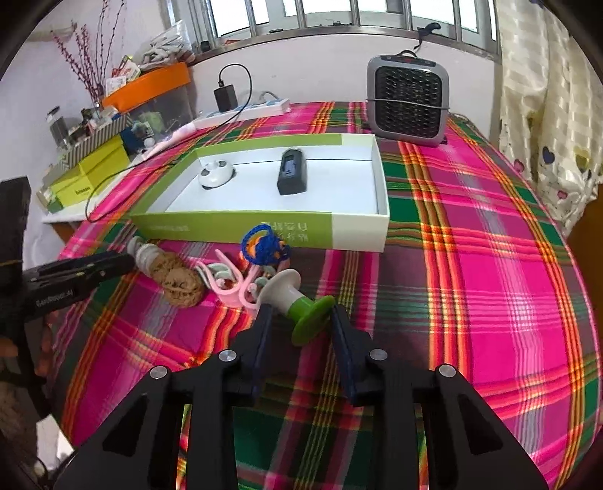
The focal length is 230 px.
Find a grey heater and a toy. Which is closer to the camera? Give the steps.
Grey heater: pixel (407, 107), depth ≈ 24.5 cm
Toy: pixel (311, 315), depth ≈ 10.4 cm
Comparison: 10.4 < 24.5
Closer to the camera: toy
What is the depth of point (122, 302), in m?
0.165
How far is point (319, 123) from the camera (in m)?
0.369
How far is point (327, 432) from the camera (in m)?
0.093
